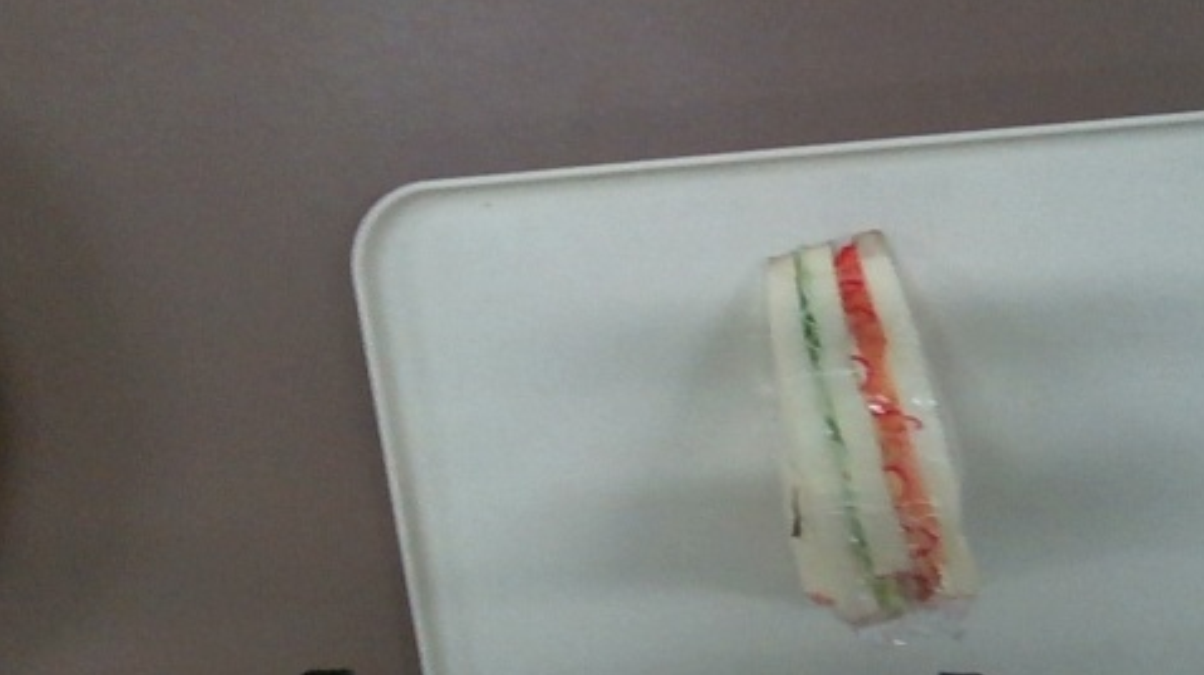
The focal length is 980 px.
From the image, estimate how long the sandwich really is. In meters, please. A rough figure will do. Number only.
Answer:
0.14
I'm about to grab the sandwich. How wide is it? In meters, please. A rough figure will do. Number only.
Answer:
0.06
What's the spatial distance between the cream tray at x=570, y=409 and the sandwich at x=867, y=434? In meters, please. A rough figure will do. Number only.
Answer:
0.13
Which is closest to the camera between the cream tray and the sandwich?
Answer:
sandwich
